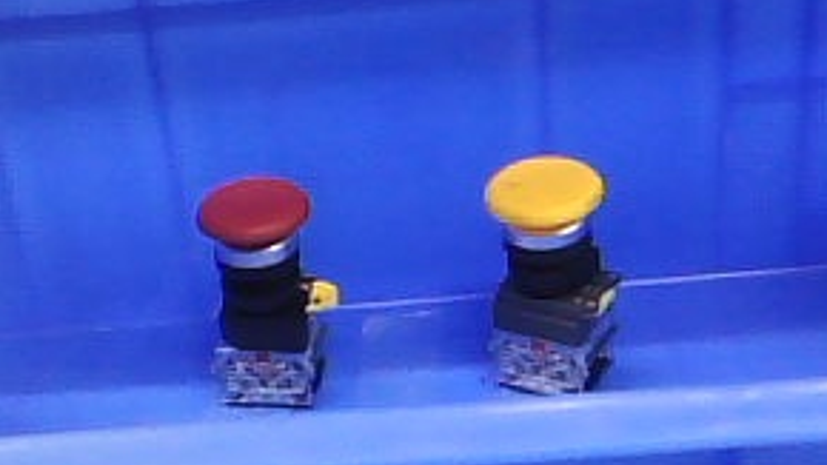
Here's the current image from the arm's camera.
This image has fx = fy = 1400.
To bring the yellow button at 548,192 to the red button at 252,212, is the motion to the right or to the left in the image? left
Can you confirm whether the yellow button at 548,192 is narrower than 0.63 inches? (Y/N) N
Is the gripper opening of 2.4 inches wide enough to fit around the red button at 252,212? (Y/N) Y
